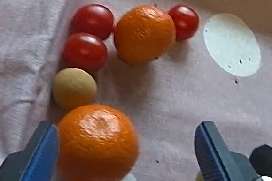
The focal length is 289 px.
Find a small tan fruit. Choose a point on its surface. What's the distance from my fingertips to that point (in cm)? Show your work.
Where the fingertips would meet: pixel (131, 129), depth: about 13.1 cm
Small tan fruit: pixel (74, 88), depth: about 15.8 cm
Ahead = object depth - fingertip depth = 15.8 - 13.1 = 2.7 cm
Right of the fingertips: about -3.1 cm
Down from the fingertips: about -1.6 cm
Distance = sqrt(ahead^2 + right^2 + down^2) = sqrt(2.7^2 + (-3.1)^2 + (-1.6)^2) = 4.4 cm
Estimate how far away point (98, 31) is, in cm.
19.1
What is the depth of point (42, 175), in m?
0.093
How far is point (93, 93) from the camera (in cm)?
16.7
